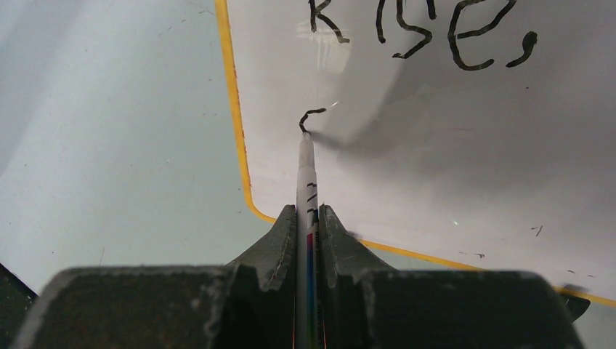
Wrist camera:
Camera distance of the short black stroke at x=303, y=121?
17.6 cm
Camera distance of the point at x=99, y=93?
30.8 cm
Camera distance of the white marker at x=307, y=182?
15.5 cm
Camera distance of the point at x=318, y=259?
11.0 cm
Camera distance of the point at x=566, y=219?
17.0 cm
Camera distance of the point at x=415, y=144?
16.6 cm
